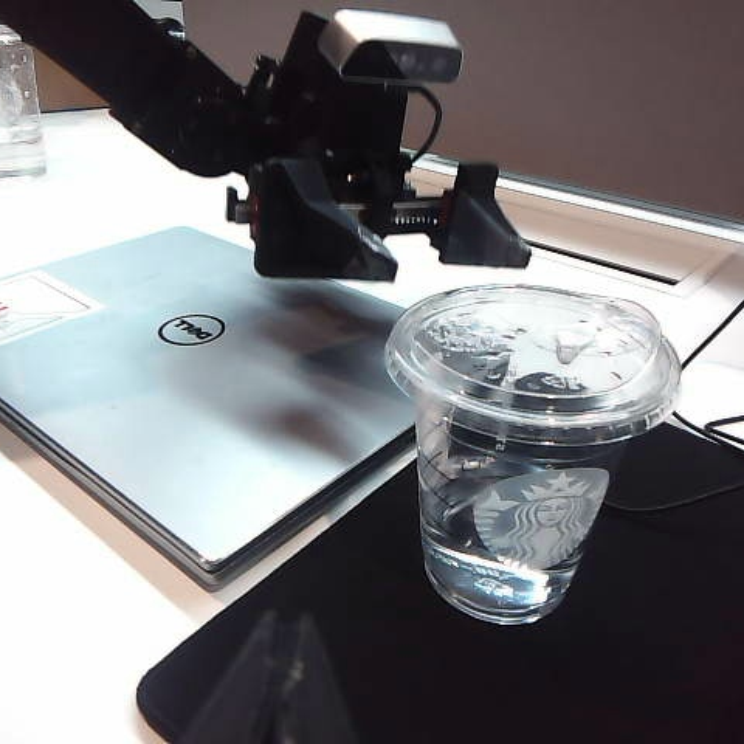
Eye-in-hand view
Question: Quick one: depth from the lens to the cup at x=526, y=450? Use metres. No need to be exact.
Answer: about 0.22 metres

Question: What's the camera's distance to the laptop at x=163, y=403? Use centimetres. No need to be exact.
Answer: about 36 centimetres

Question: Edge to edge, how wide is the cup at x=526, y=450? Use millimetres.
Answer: about 81 millimetres

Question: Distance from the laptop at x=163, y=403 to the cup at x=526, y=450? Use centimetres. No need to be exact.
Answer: about 21 centimetres

